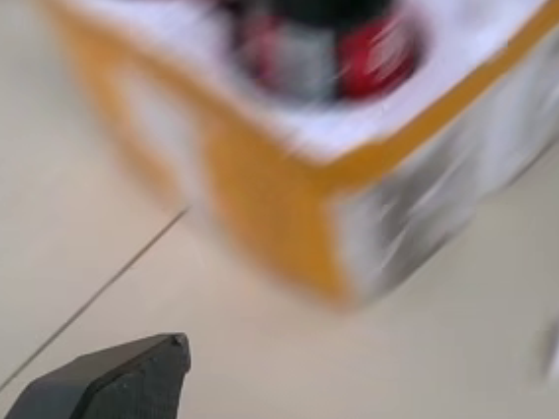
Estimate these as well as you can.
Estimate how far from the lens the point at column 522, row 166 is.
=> Approximately 32.8 cm.
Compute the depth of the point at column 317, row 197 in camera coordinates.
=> Approximately 24.4 cm.
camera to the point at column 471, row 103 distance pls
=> Approximately 25.6 cm.
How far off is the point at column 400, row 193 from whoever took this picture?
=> Approximately 26.1 cm.
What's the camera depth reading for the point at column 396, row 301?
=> Approximately 29.8 cm.
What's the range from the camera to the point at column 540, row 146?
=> Approximately 33.0 cm.
